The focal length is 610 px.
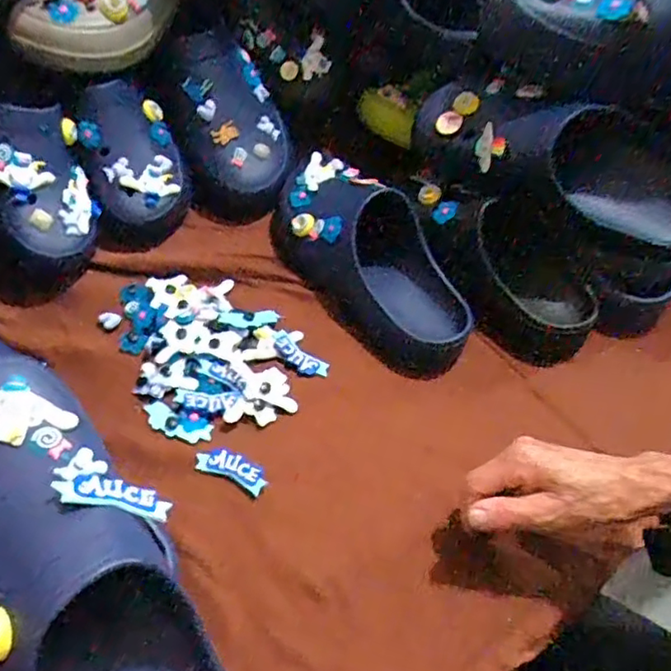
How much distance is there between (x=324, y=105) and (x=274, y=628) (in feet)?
1.88

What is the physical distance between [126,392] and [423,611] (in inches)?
11.95

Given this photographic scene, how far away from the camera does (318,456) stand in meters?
0.52

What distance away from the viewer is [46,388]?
0.37 m

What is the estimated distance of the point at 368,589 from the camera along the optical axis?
17.88 inches

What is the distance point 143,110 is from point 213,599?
1.586 feet

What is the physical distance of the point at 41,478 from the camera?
34.0 cm

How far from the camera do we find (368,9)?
767mm

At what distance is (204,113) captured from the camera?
0.64 m

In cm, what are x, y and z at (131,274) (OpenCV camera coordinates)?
(-20.8, -6.3, 62.7)

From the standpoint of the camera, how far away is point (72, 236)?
23.13 inches

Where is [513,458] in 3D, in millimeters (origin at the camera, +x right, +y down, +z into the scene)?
(123, 86, 426)

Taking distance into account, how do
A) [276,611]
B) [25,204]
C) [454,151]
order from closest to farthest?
[276,611] → [25,204] → [454,151]

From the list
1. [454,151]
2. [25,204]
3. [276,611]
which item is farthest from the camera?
[454,151]

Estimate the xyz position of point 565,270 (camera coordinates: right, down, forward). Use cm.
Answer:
(21.8, -6.1, 58.2)

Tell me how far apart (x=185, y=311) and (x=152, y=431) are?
120 mm

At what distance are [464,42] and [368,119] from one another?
138 millimetres

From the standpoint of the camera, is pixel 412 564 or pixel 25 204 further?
pixel 25 204

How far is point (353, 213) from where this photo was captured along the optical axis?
61.8 cm

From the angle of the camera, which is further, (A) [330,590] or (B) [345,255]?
(B) [345,255]

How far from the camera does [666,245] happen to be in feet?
1.89

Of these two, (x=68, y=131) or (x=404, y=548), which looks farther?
(x=68, y=131)

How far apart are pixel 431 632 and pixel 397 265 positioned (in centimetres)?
33.2
